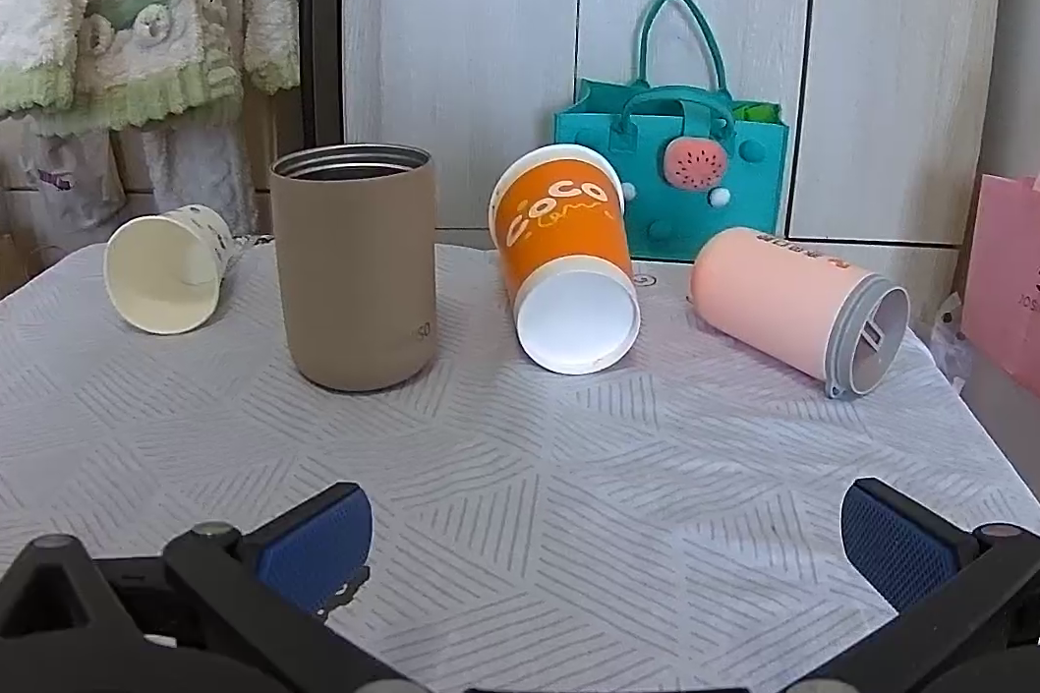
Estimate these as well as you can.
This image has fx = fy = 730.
Prompt: does moving the teal bag at (x=669, y=169) to the tan tumbler at (x=355, y=266) mean bringing it closer to the camera or farther from the camera?
Response: Closer.

Prompt: To bring the orange cup at (x=566, y=272) to the cream paper cup at (x=168, y=272), is the motion to the right or to the left in the image?
Response: Left.

Prompt: On screen, relative to the pink tumbler at (x=801, y=312), is the teal bag at (x=669, y=169) up or down?
Response: Up.

Prompt: camera frame: the location of the cream paper cup at (x=168, y=272) relative to the teal bag at (x=669, y=169), as left/right, up/down, forward/back distances? In millimetres, please.
Response: Left by 328 mm; down by 159 mm; back by 516 mm.

Prompt: To reach the cream paper cup at (x=168, y=272), does the tan tumbler at (x=355, y=266) need to go left or right, judging by the image?
Response: Left.

Prompt: What displacement of the pink tumbler at (x=801, y=312), in camera-frame left/right, up/down and forward/back, would make it coincide with the tan tumbler at (x=355, y=266)? In millimetres, please.
Response: Left by 202 mm; up by 18 mm; back by 52 mm.

Prompt: Toward the orange cup at (x=566, y=272): does the teal bag at (x=669, y=169) go closer to the camera or farther from the camera?
Response: Closer.

Prompt: I need to know whether the pink tumbler at (x=801, y=312) is too wide for fingers that open to 110 mm. Is it?
Response: No.

